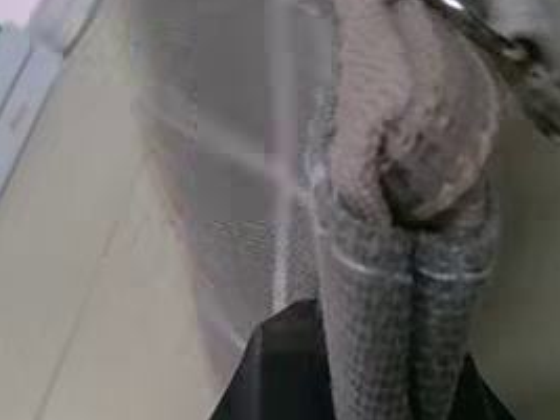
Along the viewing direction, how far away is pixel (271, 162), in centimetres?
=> 10.6 cm
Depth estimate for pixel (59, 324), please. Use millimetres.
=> 351 mm
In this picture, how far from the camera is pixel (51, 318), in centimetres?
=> 36.4 cm
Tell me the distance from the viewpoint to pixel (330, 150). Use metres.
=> 0.060 m
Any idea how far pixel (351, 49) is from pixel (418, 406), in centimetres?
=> 2.8 cm
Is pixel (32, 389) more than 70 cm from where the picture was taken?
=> no
